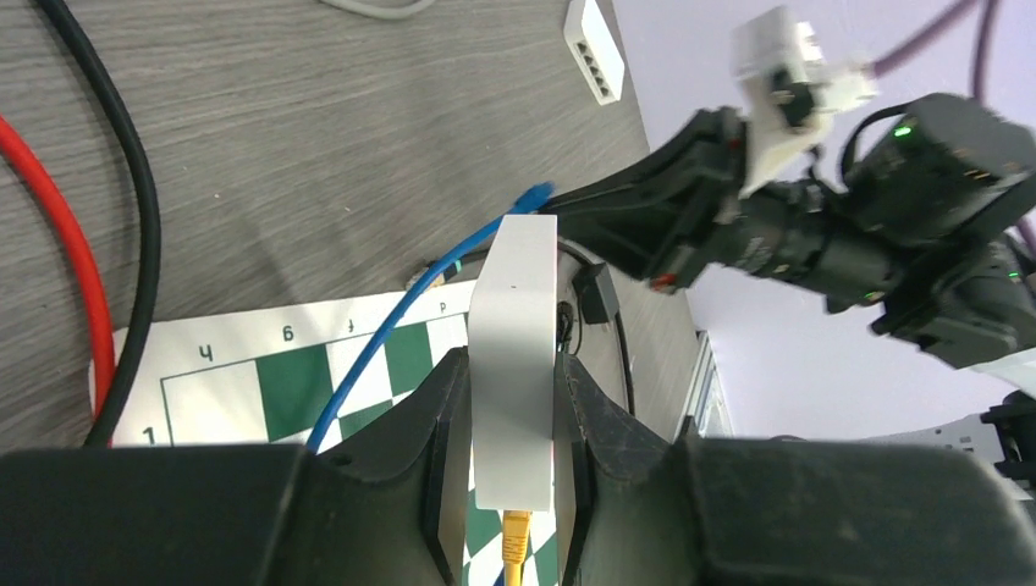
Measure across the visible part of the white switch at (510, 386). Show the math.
Real size ≈ 10.0 cm
Opposite edges: (507, 510), (515, 214)
Size in the image = √((515 − 507)² + (510 − 214)²) = 296 px
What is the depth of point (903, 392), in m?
0.823
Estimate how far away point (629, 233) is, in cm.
32.7
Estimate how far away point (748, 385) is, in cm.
94.0
